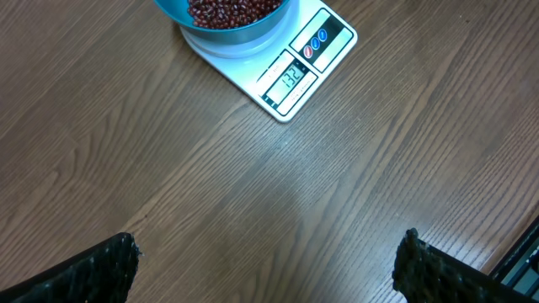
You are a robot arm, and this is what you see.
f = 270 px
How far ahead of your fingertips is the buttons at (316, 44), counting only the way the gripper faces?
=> approx. 29.9 cm
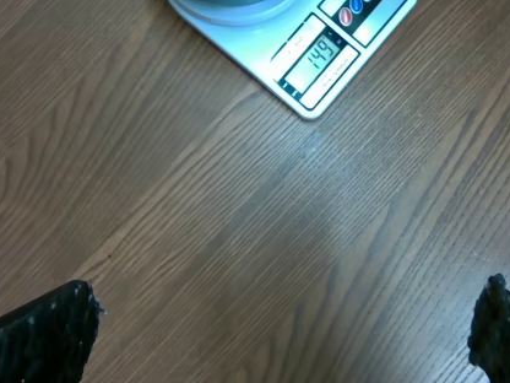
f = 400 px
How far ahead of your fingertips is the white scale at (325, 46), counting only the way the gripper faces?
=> approx. 28.1 cm
